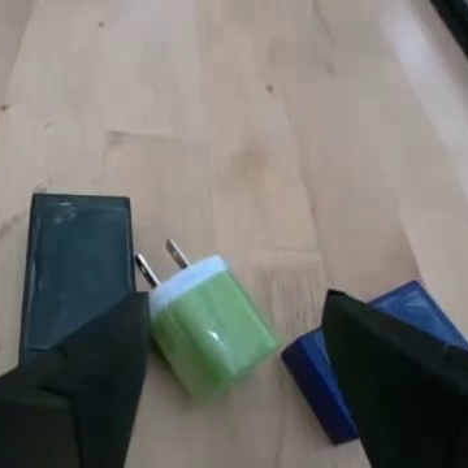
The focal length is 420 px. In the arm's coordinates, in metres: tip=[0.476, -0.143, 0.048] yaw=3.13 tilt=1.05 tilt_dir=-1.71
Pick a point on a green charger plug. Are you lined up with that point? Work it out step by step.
Green charger plug: at (212, 324)
Spot straight below the gripper: (214, 341)
Error right in the image ≈ 0.000 m
Error up in the image ≈ 0.005 m
Image right, in the arm's axes = (cos(yaw), sin(yaw)) = (cos(3.13), sin(3.13)) = (-1.000, 0.012)
Image up, in the arm's axes = (-sin(yaw), cos(yaw)) = (-0.012, -1.000)
Move = error right × image right + error up × image up = 0.000 × (-1.000, 0.012) + 0.005 × (-0.012, -1.000) = (0.000, -0.005) m
Target = tip + move = (0.476, -0.143) + (0.000, -0.005) = (0.476, -0.148) m
Distance to move = √(0.000² + (-0.005)²) = 0.005 m
Lined up (within 0.02 m)? 0.005 < 0.02, so yes
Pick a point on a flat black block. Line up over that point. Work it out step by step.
Flat black block: at (78, 271)
Spot straight below the gripper: (214, 341)
Error right in the image ≈ -0.042 m
Error up in the image ≈ 0.021 m
Image right, in the arm's axes = (cos(yaw), sin(yaw)) = (cos(3.13), sin(3.13)) = (-1.000, 0.012)
Image up, in the arm's axes = (-sin(yaw), cos(yaw)) = (-0.012, -1.000)
Move = error right × image right + error up × image up = -0.042 × (-1.000, 0.012) + 0.021 × (-0.012, -1.000) = (0.042, -0.022) m
Target = tip + move = (0.476, -0.143) + (0.042, -0.022) = (0.518, -0.165) m
Distance to move = √(0.042² + (-0.022)²) = 0.047 m
Already lined up (within 0.02 m)? 0.047 ≥ 0.02, so no
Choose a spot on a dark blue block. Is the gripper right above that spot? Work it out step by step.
Dark blue block: at (416, 308)
Spot straight below the gripper: (214, 341)
Error right in the image ≈ 0.077 m
Error up in the image ≈ 0.021 m
Image right, in the arm's axes = (cos(yaw), sin(yaw)) = (cos(3.13), sin(3.13)) = (-1.000, 0.012)
Image up, in the arm's axes = (-sin(yaw), cos(yaw)) = (-0.012, -1.000)
Move = error right × image right + error up × image up = 0.077 × (-1.000, 0.012) + 0.021 × (-0.012, -1.000) = (-0.077, -0.020) m
Target = tip + move = (0.476, -0.143) + (-0.077, -0.020) = (0.399, -0.163) m
Distance to move = √((-0.077)² + (-0.020)²) = 0.080 m
Lined up (within 0.02 m)? 0.080 ≥ 0.02, so no
